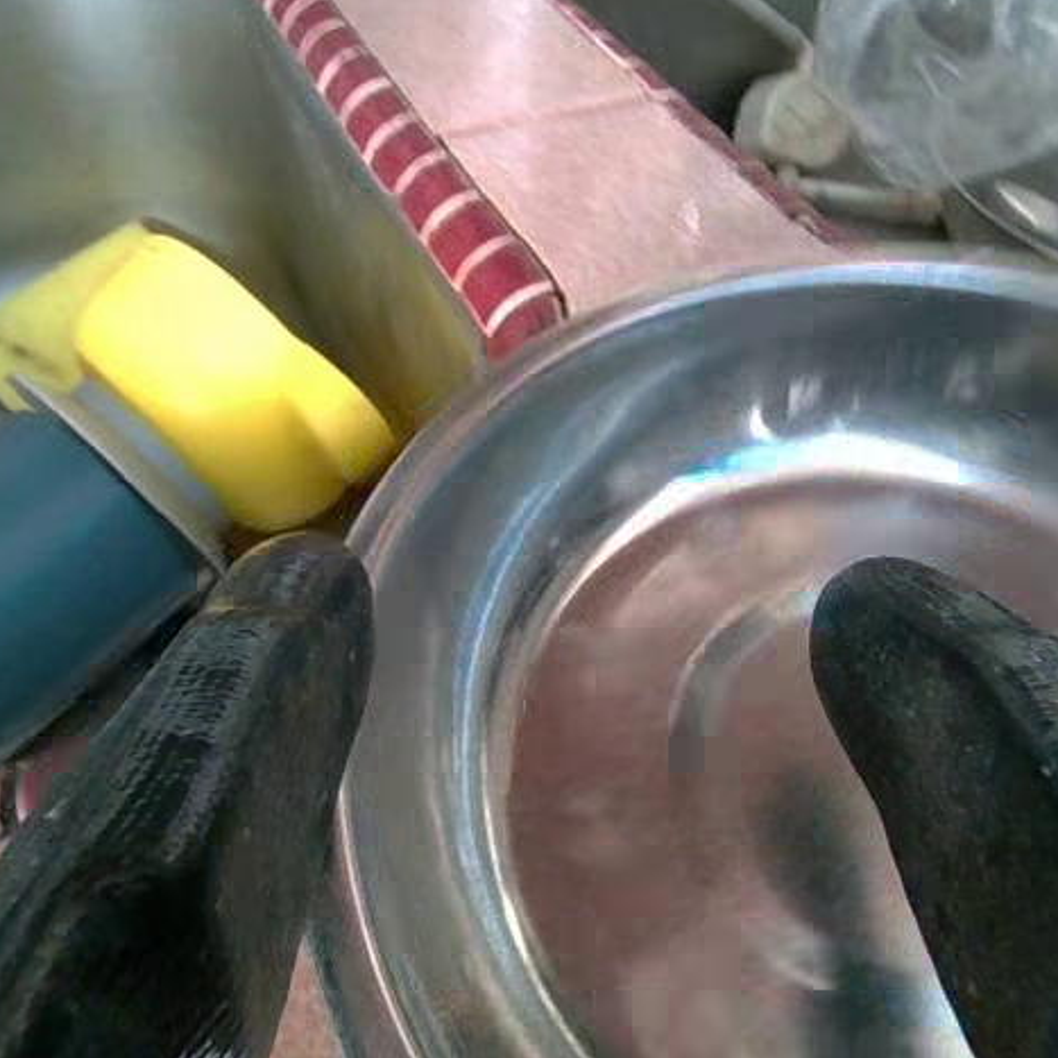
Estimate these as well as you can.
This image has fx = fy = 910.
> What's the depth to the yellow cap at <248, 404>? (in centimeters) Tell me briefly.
From the viewpoint of this photo, the yellow cap at <248, 404> is 26.8 cm away.
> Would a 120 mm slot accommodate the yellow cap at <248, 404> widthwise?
Yep
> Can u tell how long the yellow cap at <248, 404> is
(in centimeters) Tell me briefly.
The span of the yellow cap at <248, 404> along its longest direction is 9.8 cm.
